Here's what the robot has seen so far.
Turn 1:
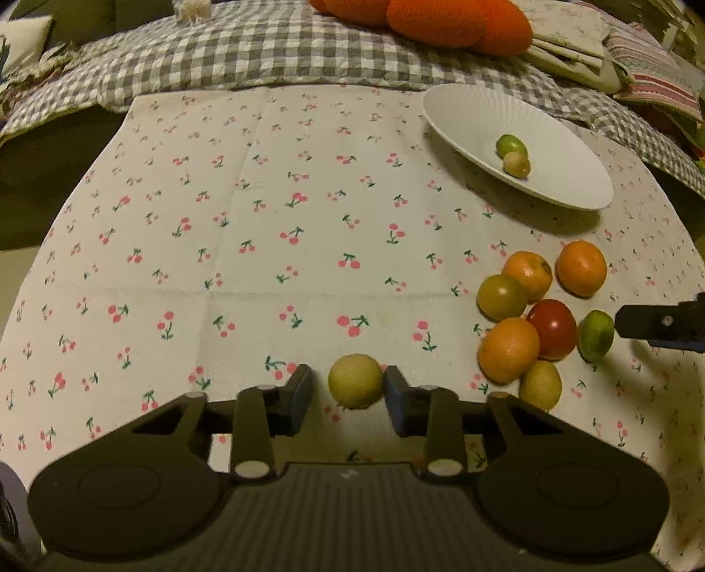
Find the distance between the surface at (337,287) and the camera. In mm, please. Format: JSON {"estimate_mm": 203}
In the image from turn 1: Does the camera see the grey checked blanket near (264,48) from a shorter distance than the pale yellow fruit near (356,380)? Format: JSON {"estimate": false}
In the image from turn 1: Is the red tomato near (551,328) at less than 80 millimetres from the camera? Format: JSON {"estimate": false}
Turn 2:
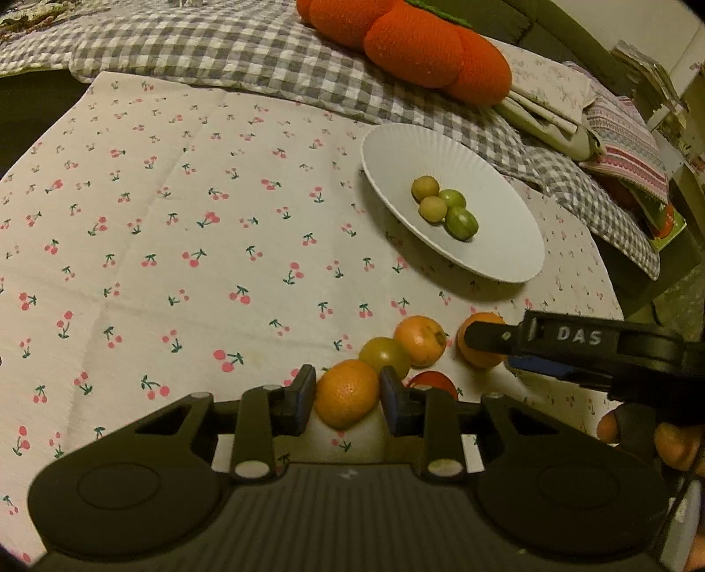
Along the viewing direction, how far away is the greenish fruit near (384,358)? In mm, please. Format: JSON {"estimate_mm": 193}
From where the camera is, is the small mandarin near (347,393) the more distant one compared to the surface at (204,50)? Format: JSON {"estimate": false}
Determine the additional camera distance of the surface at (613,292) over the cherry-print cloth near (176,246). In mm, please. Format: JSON {"estimate_mm": 194}
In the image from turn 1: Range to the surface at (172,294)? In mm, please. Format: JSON {"estimate_mm": 189}
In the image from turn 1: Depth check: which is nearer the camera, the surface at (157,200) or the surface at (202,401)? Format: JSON {"estimate": "surface at (202,401)"}
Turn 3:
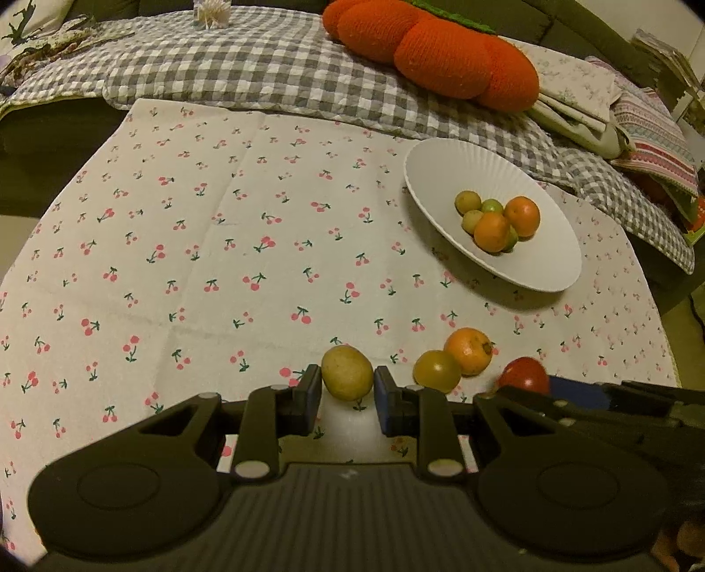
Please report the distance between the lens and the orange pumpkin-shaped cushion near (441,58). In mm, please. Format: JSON {"estimate_mm": 320}
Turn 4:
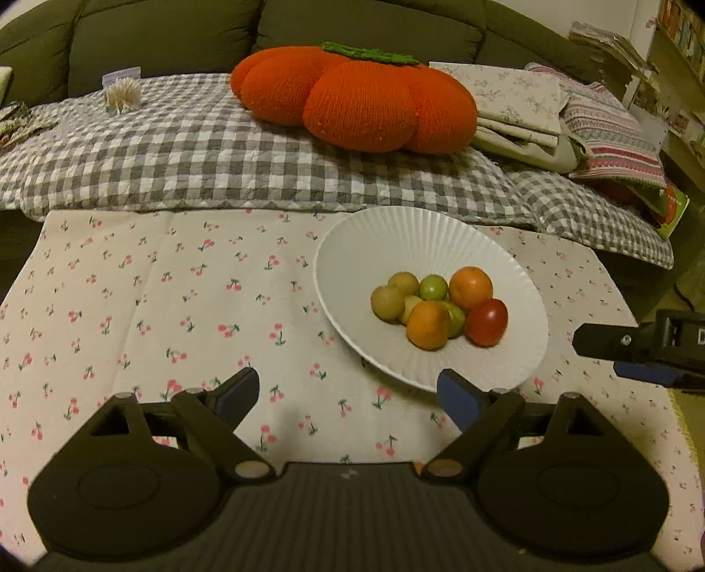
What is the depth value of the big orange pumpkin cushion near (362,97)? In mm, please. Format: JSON {"estimate_mm": 315}
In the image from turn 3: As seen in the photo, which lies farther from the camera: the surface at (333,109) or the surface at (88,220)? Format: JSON {"estimate": "surface at (333,109)"}
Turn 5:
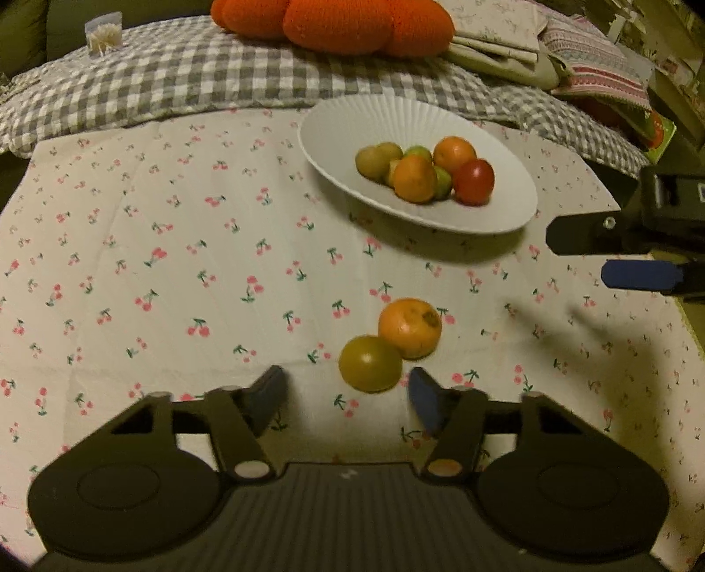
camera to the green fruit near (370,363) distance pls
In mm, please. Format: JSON {"estimate_mm": 161}
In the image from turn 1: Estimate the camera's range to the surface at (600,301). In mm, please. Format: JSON {"estimate_mm": 212}
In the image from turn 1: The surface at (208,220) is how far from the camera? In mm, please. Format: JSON {"estimate_mm": 223}
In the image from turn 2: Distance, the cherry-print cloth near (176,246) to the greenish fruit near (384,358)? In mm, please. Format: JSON {"estimate_mm": 160}
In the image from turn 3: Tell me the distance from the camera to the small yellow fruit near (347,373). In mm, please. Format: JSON {"estimate_mm": 150}
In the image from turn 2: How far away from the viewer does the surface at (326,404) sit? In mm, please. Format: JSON {"estimate_mm": 154}
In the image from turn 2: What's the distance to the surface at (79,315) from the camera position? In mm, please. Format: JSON {"estimate_mm": 156}
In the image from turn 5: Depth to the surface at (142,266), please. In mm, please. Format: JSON {"estimate_mm": 196}
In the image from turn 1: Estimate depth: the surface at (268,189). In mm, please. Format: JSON {"estimate_mm": 245}
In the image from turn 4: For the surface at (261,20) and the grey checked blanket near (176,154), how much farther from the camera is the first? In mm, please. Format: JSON {"estimate_mm": 285}
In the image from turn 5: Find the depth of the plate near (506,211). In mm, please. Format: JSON {"estimate_mm": 241}
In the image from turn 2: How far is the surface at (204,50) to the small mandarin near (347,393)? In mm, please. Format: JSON {"estimate_mm": 418}
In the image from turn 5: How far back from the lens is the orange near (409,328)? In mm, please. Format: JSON {"estimate_mm": 172}
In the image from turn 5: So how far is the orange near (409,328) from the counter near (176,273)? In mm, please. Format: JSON {"estimate_mm": 153}
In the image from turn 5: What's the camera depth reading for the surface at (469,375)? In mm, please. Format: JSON {"estimate_mm": 187}
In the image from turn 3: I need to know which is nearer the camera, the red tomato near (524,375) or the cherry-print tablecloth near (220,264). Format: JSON {"estimate": "red tomato"}
